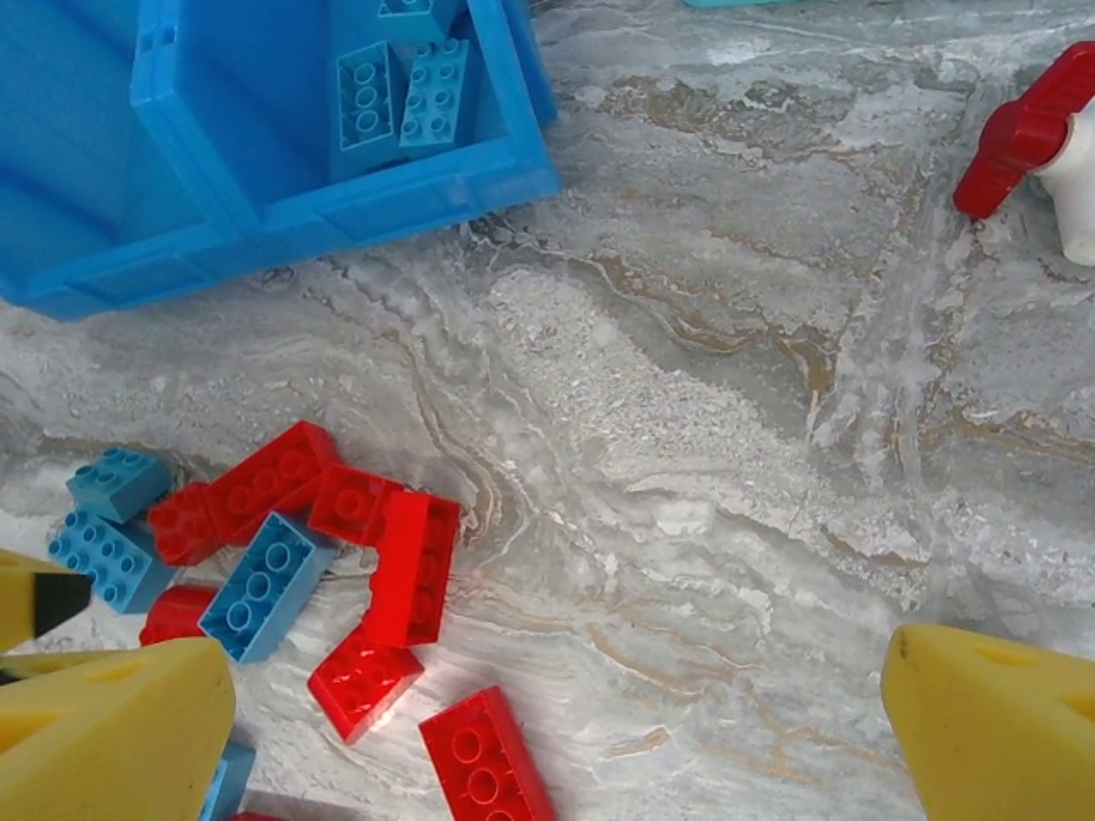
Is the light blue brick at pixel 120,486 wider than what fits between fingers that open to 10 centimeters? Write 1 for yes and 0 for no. 0
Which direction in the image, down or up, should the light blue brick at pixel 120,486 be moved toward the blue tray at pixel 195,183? up
